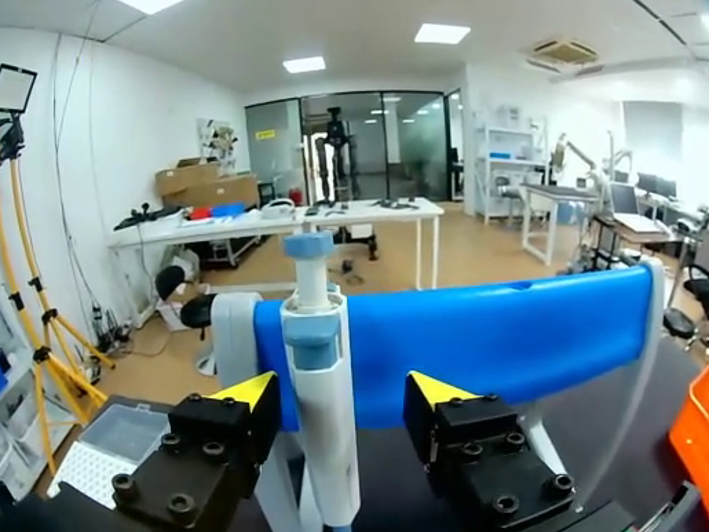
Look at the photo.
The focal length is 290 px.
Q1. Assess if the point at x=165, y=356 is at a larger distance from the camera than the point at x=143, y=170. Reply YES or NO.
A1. NO

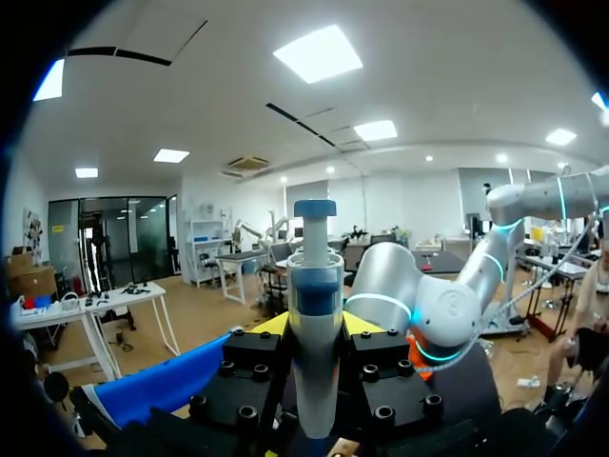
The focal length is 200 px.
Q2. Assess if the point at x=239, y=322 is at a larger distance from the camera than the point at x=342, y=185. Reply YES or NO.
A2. NO

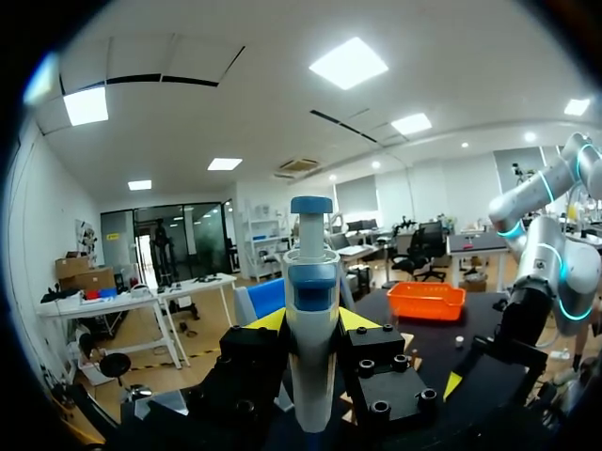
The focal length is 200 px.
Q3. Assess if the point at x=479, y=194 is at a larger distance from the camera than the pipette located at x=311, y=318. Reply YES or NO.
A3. YES

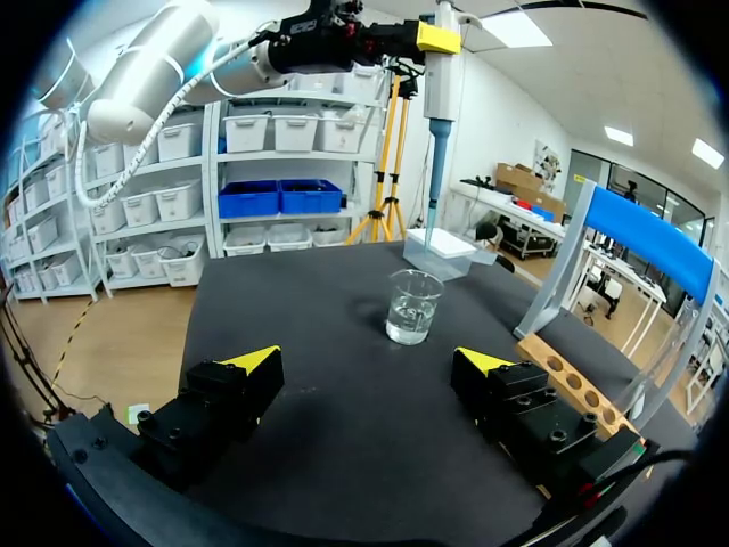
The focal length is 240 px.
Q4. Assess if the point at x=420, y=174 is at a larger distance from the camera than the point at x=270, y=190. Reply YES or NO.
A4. YES

